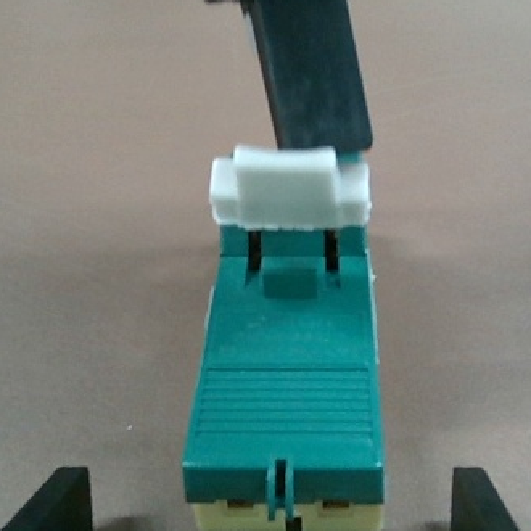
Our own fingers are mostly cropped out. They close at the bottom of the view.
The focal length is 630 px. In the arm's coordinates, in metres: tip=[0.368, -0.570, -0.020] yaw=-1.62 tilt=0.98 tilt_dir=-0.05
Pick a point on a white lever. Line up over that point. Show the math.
White lever: at (285, 189)
Spot straight below the gripper: (270, 506)
Gap right in the picture ≈ 0.007 m
Gap up in the picture ≈ 0.046 m
Picture right, in the arm's axes = (cos(yaw), sin(yaw)) = (cos(-1.62), sin(-1.62)) = (-0.049, -0.999)
Picture up, in the arm's axes = (-sin(yaw), cos(yaw)) = (0.999, -0.049)
Move = gap right · picture right + gap up · picture up = 0.007 · (-0.049, -0.999) + 0.046 · (0.999, -0.049) = (0.046, -0.009) m
Goal = tip + move = (0.368, -0.570) + (0.046, -0.009) = (0.414, -0.579) m
Length of the move = √(0.046² + (-0.009)²) = 0.047 m
Lined up to begin with (within 0.02 m)? 0.047 ≥ 0.02, so no
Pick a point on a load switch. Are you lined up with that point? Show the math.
Load switch: at (285, 399)
Spot straight below the gripper: (270, 506)
Gap right in the picture ≈ 0.006 m
Gap up in the picture ≈ 0.005 m
Picture right, in the arm's axes = (cos(yaw), sin(yaw)) = (cos(-1.62), sin(-1.62)) = (-0.049, -0.999)
Picture up, in the arm's axes = (-sin(yaw), cos(yaw)) = (0.999, -0.049)
Move = gap right · picture right + gap up · picture up = 0.006 · (-0.049, -0.999) + 0.005 · (0.999, -0.049) = (0.005, -0.006) m
Goal = tip + move = (0.368, -0.570) + (0.005, -0.006) = (0.373, -0.576) m
Length of the move = √(0.005² + (-0.006)²) = 0.008 m
Lined up (within 0.02 m)? 0.008 < 0.02, so yes
